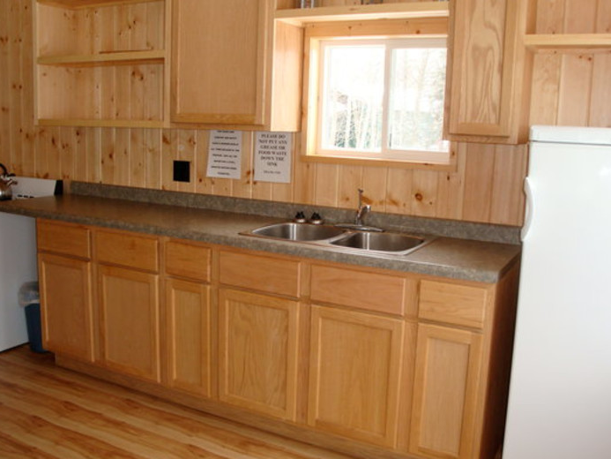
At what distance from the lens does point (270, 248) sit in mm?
2705

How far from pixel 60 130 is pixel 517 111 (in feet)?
9.35

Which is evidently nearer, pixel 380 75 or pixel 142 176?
pixel 380 75

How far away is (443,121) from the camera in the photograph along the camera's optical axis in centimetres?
283

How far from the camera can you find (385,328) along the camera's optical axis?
2.51m

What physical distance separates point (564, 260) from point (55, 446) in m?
2.18

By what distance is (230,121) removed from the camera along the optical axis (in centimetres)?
309

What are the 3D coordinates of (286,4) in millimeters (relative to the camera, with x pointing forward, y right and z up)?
(2983, -89, 1026)

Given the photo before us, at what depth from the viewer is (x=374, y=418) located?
2605mm

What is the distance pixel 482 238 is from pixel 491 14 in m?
0.95

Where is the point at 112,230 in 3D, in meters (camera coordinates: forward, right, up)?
(3.15, -0.93, -0.01)

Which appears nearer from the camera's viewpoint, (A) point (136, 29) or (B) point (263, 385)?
(B) point (263, 385)

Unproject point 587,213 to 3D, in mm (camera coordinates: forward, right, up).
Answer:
(2110, 917, 53)

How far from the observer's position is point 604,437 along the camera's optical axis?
2193 mm

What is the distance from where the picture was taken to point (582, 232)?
83.7 inches

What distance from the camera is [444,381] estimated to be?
2428 mm

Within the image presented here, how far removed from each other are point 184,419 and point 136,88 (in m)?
1.87

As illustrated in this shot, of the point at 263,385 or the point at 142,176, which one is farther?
the point at 142,176

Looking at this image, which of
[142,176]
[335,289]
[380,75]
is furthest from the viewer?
[142,176]

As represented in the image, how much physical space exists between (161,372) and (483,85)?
1.96m

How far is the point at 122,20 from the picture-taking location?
372cm

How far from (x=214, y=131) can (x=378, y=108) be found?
92 centimetres

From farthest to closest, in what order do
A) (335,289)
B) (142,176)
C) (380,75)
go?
(142,176)
(380,75)
(335,289)
